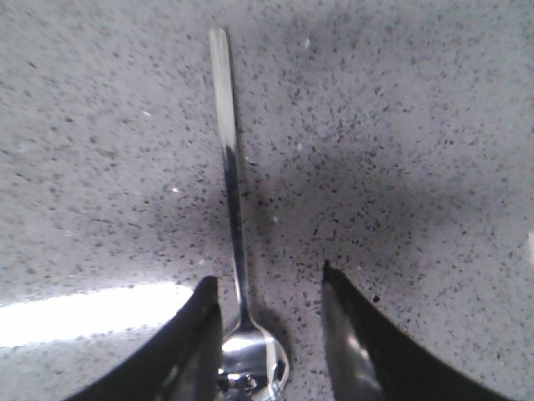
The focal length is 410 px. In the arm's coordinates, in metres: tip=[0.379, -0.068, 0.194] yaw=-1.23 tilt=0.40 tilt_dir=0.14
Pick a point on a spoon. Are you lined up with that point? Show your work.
Spoon: pixel (254, 369)
Going straight down, the gripper lands at: (259, 263)
Error right in the image ≈ -0.003 m
Error up in the image ≈ -0.051 m
Image right, in the arm's axes = (cos(yaw), sin(yaw)) = (cos(-1.23), sin(-1.23)) = (0.334, -0.942)
Image up, in the arm's axes = (-sin(yaw), cos(yaw)) = (0.942, 0.334)
Move = error right * image right + error up * image up = -0.003 * (0.334, -0.942) + (-0.051) * (0.942, 0.334) = (-0.049, -0.014) m
Target = tip + move = (0.379, -0.068) + (-0.049, -0.014) = (0.330, -0.082) m
Length of the move = sqrt((-0.049)^2 + (-0.014)^2) = 0.051 m
Lined up (within 0.02 m)? 0.051 >= 0.02, so no
